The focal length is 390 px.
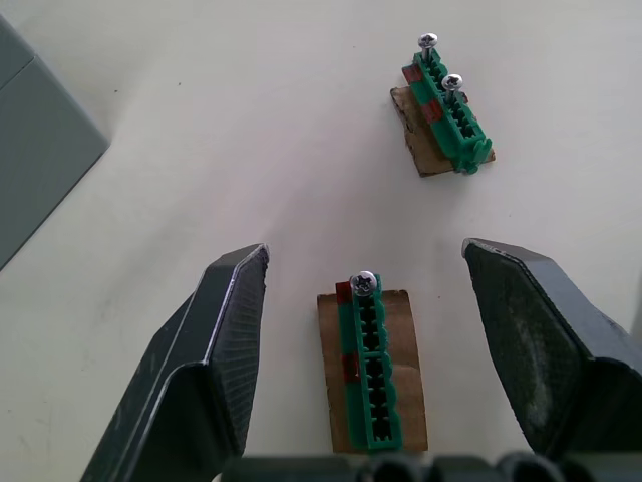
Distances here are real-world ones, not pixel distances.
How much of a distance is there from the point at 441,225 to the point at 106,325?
0.108m

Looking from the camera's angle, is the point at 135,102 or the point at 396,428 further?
the point at 135,102

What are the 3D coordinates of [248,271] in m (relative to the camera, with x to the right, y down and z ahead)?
(-0.017, 0.008, 0.094)

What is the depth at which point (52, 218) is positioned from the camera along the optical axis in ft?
0.448

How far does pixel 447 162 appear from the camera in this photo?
0.134m

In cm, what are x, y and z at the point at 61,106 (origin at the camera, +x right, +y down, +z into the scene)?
(-8.8, -4.5, 13.2)

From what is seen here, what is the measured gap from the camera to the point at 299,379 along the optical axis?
10.8 cm

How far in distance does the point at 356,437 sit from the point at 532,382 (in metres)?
0.044

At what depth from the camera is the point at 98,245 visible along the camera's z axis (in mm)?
130

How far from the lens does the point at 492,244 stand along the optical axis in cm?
10.2

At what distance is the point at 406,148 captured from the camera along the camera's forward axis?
0.139m

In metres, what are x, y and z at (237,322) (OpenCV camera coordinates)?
(-0.016, 0.016, 0.075)

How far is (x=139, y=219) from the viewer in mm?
133

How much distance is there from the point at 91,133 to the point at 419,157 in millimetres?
120

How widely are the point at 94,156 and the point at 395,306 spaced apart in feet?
0.409

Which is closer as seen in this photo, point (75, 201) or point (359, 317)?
point (359, 317)

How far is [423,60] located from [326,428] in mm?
124

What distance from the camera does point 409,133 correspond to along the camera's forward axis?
0.462 feet

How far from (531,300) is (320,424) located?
0.062 m

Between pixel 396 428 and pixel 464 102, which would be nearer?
pixel 396 428

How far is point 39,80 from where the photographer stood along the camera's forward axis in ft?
0.403
